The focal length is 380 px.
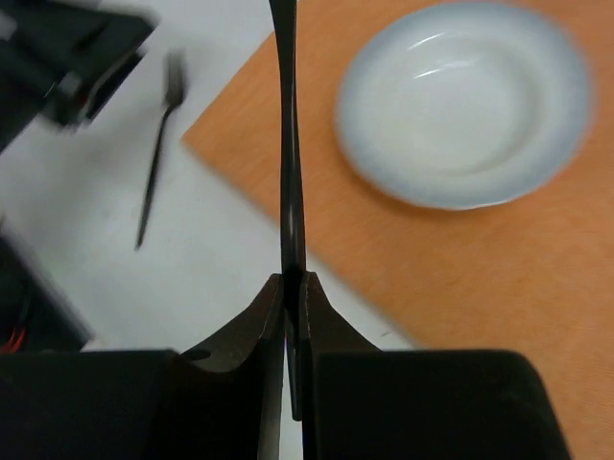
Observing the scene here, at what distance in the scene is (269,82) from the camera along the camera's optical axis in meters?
0.375

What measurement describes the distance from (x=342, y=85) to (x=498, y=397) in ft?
1.080

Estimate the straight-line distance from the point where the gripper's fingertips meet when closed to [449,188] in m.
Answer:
0.178

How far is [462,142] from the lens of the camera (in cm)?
30.5

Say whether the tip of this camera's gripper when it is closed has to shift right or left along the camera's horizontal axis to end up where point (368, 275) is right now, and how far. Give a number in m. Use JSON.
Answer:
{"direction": "right", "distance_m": 0.053}

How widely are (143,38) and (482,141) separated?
280 mm

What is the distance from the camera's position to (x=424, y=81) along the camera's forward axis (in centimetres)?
32.9

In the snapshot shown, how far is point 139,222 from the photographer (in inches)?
15.28

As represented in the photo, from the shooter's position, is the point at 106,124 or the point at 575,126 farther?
the point at 106,124

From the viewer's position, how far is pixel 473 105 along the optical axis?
0.308 m

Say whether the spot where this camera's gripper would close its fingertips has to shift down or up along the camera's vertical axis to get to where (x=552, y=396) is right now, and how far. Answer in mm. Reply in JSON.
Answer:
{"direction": "down", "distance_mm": 88}

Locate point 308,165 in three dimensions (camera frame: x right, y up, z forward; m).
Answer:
(0.000, 0.061, 0.343)

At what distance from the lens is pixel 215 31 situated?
431 mm

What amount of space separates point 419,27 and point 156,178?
29.0 centimetres

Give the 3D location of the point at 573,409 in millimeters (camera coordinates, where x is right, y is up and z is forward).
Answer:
(171, -114, 242)

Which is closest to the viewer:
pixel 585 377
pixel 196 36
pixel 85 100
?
pixel 585 377

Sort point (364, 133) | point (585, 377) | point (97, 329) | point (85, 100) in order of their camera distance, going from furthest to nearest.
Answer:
1. point (97, 329)
2. point (364, 133)
3. point (85, 100)
4. point (585, 377)

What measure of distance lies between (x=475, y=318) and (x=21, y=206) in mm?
493

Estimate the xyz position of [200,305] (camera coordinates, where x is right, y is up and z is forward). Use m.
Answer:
(-0.100, -0.066, 0.346)

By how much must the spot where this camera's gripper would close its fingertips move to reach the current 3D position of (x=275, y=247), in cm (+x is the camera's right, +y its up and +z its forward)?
(-2.4, 0.6, 19.2)

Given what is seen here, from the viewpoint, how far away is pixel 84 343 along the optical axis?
1.201ft

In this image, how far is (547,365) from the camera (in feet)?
0.830

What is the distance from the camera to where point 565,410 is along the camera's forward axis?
243 millimetres

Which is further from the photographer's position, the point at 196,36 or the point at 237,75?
the point at 196,36

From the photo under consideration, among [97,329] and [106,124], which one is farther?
[106,124]

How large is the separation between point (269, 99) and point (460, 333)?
0.272 meters

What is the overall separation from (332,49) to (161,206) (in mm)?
232
